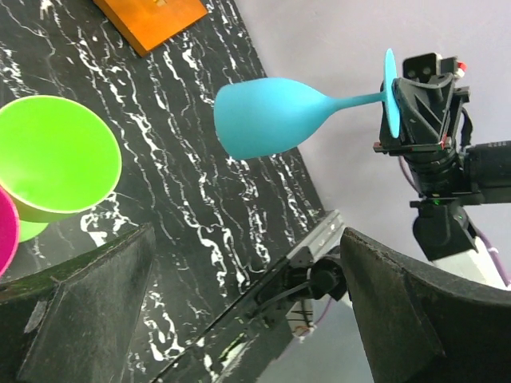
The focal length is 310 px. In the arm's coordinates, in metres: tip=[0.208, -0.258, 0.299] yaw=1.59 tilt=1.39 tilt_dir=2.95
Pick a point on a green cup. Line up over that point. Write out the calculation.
Green cup: at (61, 161)
Spot straight below the gripper: (48, 286)
Gap right in the image ≈ -0.045 m (measured in the arm's xy plane; from this camera angle, the point appears right of the landing spot)
Gap up in the image ≈ 0.087 m
Image right, in the arm's axes = (cos(yaw), sin(yaw)) = (cos(1.59), sin(1.59)) = (-0.019, 1.000)
Image up, in the arm's axes = (-sin(yaw), cos(yaw)) = (-1.000, -0.019)
Move = gap right * image right + gap up * image up = -0.045 * (-0.019, 1.000) + 0.087 * (-1.000, -0.019) = (-0.086, -0.047) m
Target = tip + move = (0.208, -0.258) + (-0.086, -0.047) = (0.122, -0.305) m
Distance to move = sqrt((-0.086)^2 + (-0.047)^2) = 0.098 m
Lined up before the move (within 0.02 m)? 0.098 >= 0.02, so no
